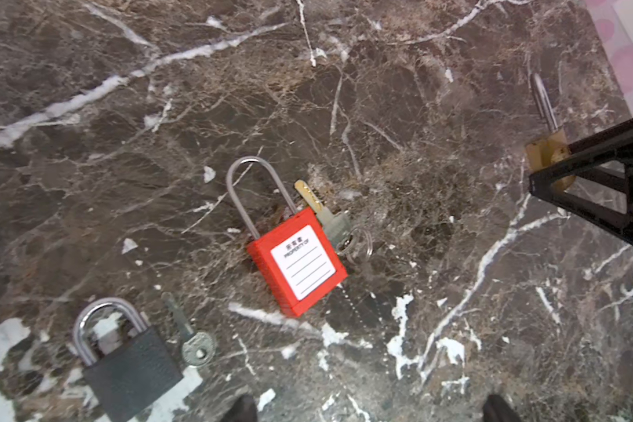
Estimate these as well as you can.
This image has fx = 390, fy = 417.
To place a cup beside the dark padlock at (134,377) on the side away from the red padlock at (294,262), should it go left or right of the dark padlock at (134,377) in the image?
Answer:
left
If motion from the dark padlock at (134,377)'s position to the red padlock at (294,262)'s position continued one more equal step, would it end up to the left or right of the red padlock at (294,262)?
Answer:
right
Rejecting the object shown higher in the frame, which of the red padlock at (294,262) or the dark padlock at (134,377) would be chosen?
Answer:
the dark padlock
